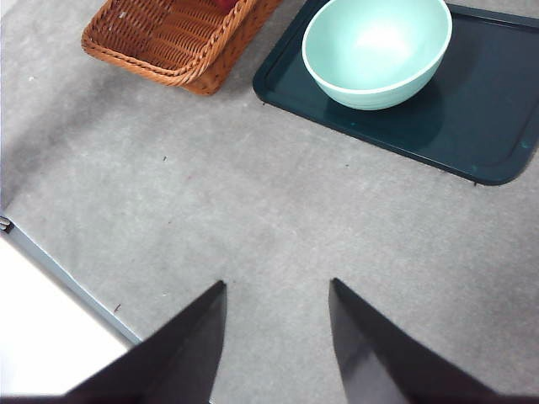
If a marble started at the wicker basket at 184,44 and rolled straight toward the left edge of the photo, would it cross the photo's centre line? no
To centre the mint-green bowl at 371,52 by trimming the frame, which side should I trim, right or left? left
